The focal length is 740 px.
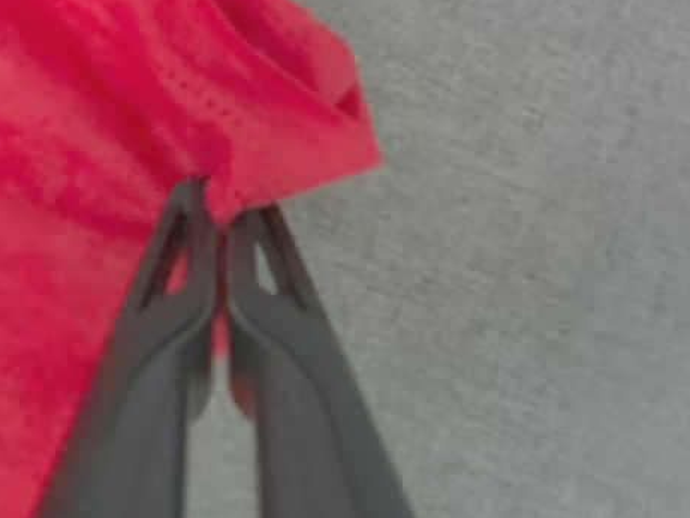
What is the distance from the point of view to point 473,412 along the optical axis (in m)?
0.179

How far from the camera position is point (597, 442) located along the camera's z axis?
0.189 metres

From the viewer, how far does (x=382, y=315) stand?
16.7cm

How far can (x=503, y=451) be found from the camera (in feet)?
0.601

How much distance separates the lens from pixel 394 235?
164 mm

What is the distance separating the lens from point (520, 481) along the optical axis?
188 mm

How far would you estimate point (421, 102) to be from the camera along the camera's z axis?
15.6 cm
